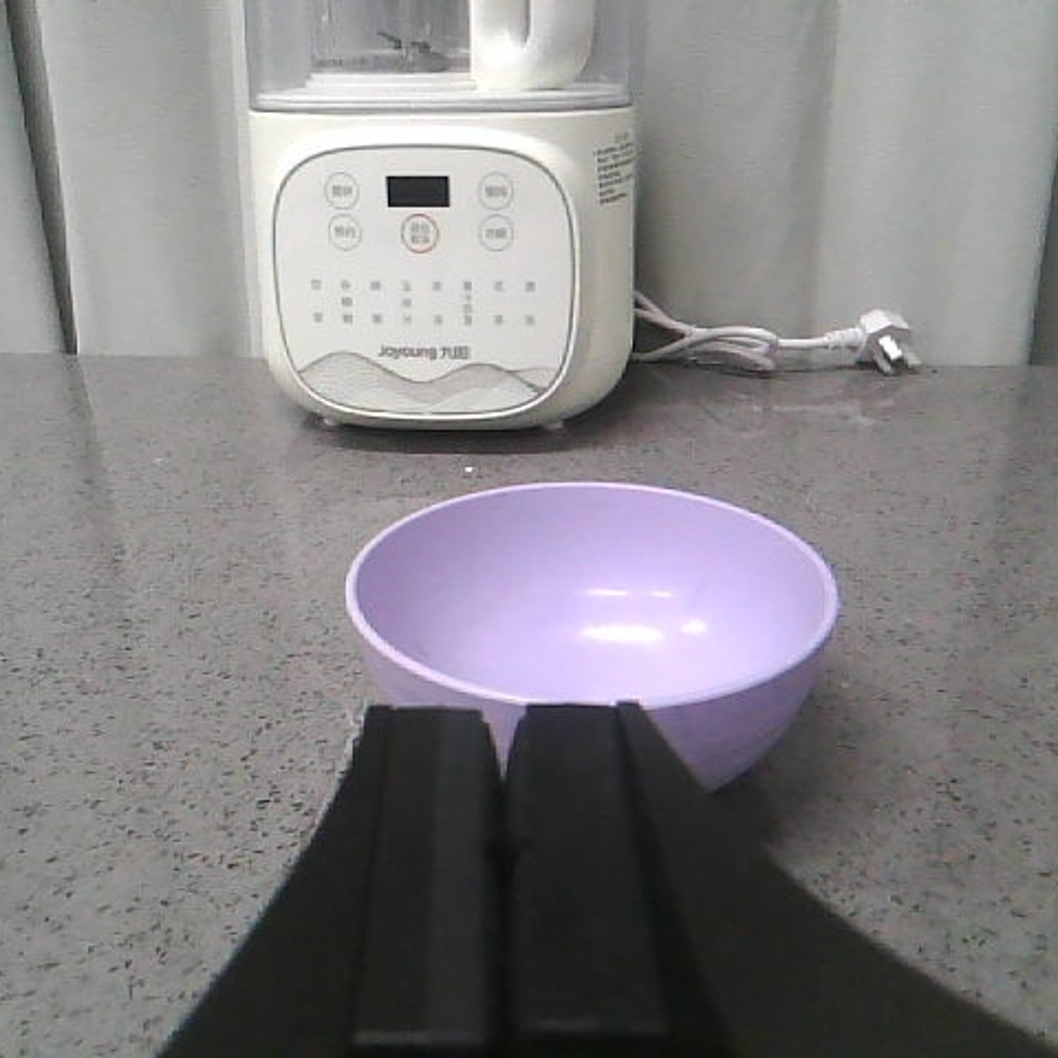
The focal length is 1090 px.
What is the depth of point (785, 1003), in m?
0.07
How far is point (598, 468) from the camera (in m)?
0.54
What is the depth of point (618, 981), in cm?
7.3
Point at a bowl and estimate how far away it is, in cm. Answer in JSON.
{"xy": [602, 594], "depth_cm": 35.5}
